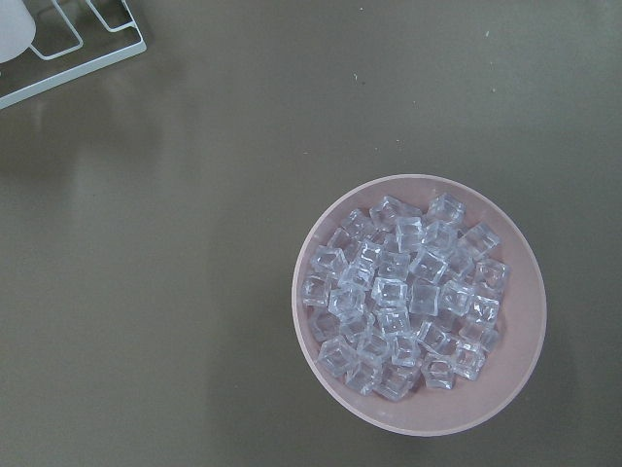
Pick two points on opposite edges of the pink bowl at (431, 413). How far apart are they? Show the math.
Physical span ≈ 19.9 cm
Edge pixels: (418, 174), (418, 435)
Span in pixels = 435 - 174 = 261 px
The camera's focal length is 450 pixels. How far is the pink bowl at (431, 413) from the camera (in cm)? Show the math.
Depth = focal length · physical span / span in pixels = 450 · 19.9 / 261 = 34.3 cm
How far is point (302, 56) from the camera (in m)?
0.495
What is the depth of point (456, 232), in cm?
38.7
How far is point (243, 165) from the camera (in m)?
0.463
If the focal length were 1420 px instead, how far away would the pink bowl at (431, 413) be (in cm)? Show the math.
Depth = focal length · physical span / span in pixels = 1420 · 19.9 / 261 = 108.3 cm
